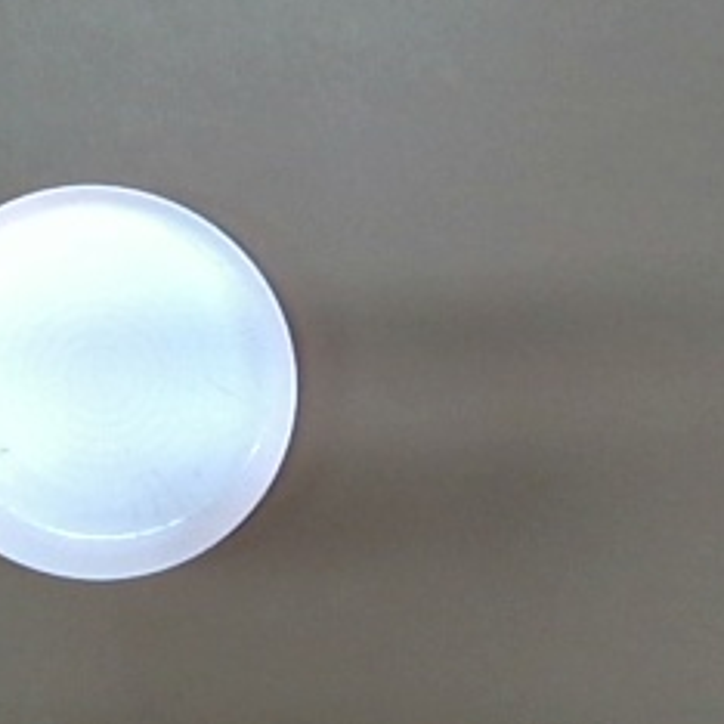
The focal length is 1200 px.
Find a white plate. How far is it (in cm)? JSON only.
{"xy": [97, 379], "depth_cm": 55.8}
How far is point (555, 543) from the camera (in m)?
0.573
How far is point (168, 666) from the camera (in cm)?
58.4
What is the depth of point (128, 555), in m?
0.563
